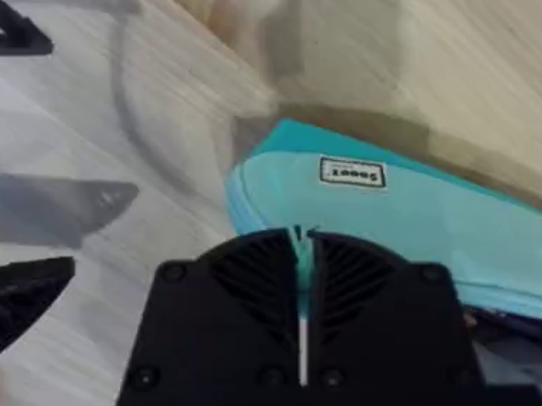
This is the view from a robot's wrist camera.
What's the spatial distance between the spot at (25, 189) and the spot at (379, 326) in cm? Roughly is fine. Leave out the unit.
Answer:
25
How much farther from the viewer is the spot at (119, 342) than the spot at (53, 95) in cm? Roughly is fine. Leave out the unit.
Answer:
7
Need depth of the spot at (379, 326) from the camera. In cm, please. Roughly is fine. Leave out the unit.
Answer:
13
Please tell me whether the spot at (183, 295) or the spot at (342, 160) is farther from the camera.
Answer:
spot at (342, 160)
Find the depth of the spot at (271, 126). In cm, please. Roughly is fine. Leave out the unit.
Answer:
29
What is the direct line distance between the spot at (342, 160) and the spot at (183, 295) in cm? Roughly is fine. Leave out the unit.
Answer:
11
